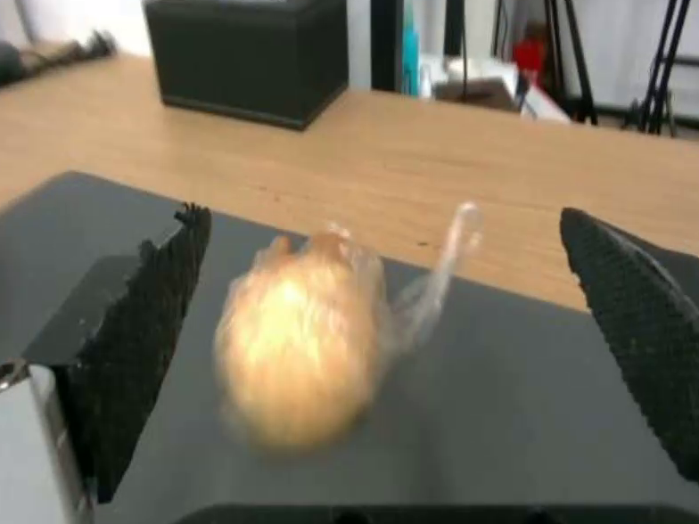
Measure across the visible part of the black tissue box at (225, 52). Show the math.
True size: about 21.9 cm
Opposite edges: (152, 49), (346, 57)
Size in pixels = sqrt((346 - 152)^2 + (57 - 49)^2) = 194 px
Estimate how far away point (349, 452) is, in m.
0.209
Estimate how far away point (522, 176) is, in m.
0.384
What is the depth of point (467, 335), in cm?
25.8
